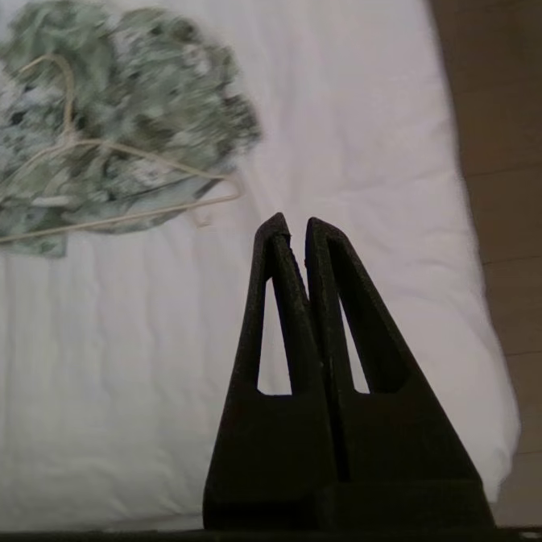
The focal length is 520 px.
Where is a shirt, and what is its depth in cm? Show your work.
Location: (107, 100)
Edges: (5, 36), (77, 230)
Size in the image = √((77 − 5)² + (230 − 36)²) = 207 px
Real size ≈ 25.9 cm
Distance = focal length × real size / size in the image = 520 × 25.9 / 207 = 65.1 cm
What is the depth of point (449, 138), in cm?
62.1
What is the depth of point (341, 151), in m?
0.618
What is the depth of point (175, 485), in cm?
59.5
